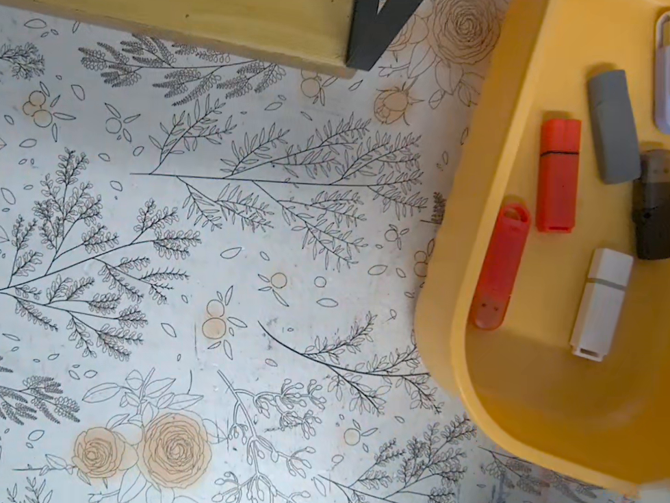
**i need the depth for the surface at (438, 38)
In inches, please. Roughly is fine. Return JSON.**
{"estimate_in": 11}

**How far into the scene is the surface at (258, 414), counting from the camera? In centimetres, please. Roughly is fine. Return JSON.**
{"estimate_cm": 24}

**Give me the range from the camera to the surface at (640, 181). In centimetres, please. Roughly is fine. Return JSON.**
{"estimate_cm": 30}

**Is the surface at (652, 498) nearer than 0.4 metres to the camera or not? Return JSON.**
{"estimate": true}

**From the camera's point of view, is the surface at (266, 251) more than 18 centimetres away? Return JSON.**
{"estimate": true}

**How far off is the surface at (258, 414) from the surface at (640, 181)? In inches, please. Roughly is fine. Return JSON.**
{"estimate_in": 9}

